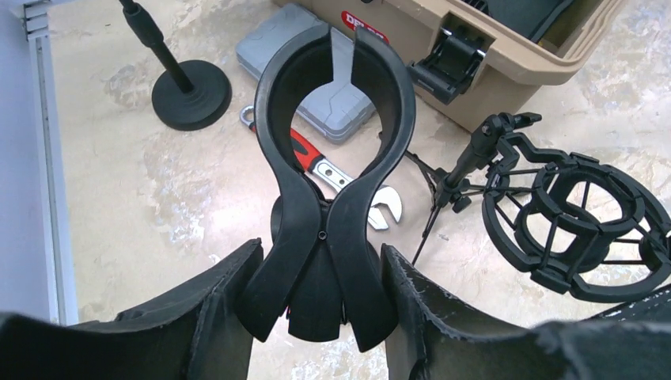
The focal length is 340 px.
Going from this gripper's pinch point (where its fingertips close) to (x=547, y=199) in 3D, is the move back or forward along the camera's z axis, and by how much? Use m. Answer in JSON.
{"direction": "forward", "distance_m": 0.033}

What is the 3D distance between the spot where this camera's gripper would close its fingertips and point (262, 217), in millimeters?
291

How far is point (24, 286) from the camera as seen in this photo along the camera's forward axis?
0.414 metres

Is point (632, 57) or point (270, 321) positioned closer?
point (270, 321)

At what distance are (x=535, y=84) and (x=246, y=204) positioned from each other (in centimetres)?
33.8

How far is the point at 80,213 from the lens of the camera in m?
0.432

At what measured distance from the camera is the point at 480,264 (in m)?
0.401

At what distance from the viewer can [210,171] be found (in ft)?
1.463

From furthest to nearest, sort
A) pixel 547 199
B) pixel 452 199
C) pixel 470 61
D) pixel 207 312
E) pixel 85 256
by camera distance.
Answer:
pixel 85 256 > pixel 452 199 > pixel 470 61 > pixel 547 199 > pixel 207 312

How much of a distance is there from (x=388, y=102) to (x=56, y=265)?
19.76 inches

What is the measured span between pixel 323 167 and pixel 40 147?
415 millimetres

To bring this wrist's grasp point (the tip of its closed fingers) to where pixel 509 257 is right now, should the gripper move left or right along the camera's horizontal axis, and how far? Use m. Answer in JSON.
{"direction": "right", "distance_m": 0.099}

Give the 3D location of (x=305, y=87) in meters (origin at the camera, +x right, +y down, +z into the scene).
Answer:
(-0.013, -0.038, 0.122)

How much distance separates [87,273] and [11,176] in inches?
7.22

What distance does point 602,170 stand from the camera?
19.2 cm

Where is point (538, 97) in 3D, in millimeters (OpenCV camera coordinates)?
(277, -133, 473)

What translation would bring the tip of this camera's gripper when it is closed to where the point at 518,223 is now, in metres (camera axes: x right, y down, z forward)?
(0.112, -0.006, 0.050)

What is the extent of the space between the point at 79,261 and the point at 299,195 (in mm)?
442

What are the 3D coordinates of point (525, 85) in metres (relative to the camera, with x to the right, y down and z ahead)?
(0.180, -0.104, 0.329)

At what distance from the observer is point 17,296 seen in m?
0.400

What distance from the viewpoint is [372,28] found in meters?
0.418

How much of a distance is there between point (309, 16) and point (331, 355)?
434 mm

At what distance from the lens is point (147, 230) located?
16.62 inches

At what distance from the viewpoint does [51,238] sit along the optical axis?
0.439 metres

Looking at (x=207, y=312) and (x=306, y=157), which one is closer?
(x=207, y=312)

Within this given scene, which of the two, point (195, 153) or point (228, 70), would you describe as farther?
point (228, 70)

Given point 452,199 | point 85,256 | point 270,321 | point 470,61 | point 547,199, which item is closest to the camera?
point 270,321
